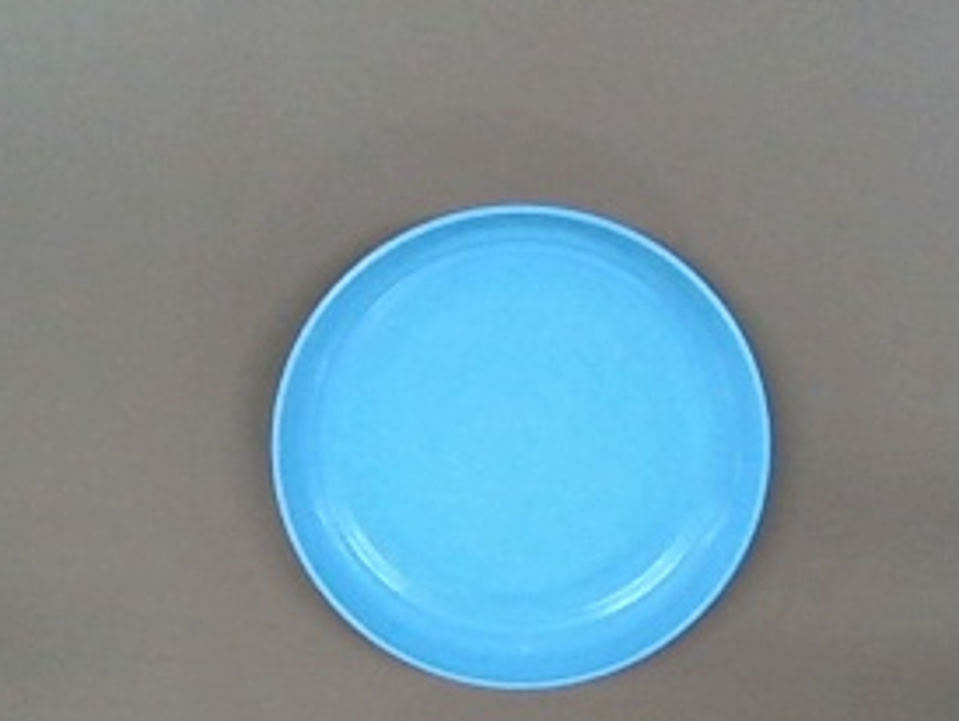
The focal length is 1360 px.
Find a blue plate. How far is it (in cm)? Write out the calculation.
Pixel: (519, 418)
Edges: (274, 448), (768, 448)
Size in the image = 768 - 274 = 494 px
Real size ~ 20.2 cm
Distance = focal length * real size / size in the image = 1360 * 20.2 / 494 = 55.6 cm
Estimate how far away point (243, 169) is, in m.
0.543
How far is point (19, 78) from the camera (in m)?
0.536
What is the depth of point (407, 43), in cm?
53.0
